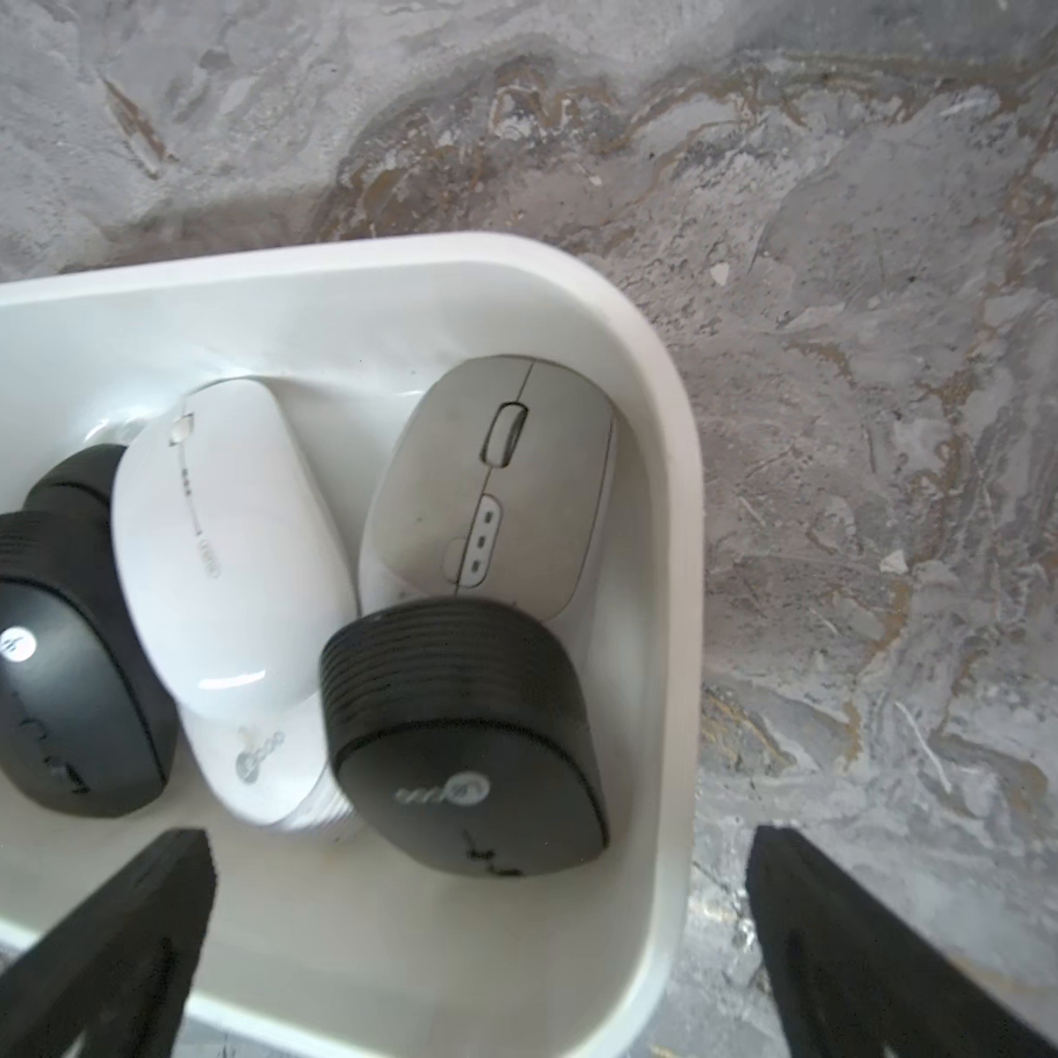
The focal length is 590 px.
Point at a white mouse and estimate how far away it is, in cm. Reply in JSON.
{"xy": [230, 567], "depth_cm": 15.6}
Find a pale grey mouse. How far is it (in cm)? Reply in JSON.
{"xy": [497, 477], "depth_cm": 15.1}
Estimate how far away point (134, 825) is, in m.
0.202
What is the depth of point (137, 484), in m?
0.177
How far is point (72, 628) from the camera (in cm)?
17.1
